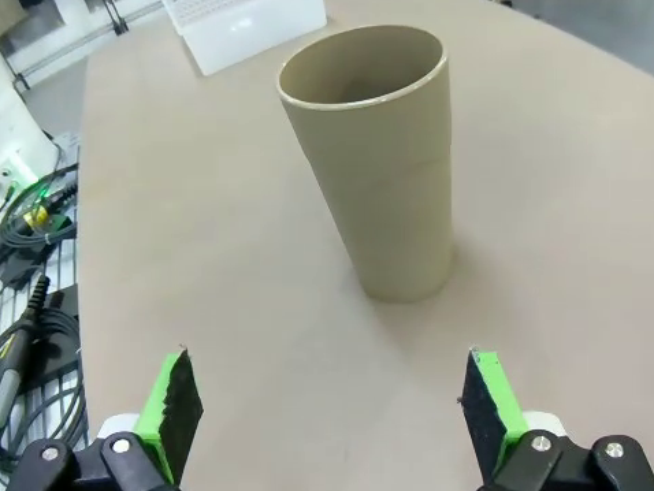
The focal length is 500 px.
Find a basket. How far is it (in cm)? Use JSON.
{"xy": [257, 4], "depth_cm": 60.8}
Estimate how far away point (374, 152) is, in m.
0.219
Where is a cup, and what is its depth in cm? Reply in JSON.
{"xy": [397, 209], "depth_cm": 25.0}
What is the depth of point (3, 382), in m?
0.469
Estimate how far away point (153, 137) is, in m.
0.566
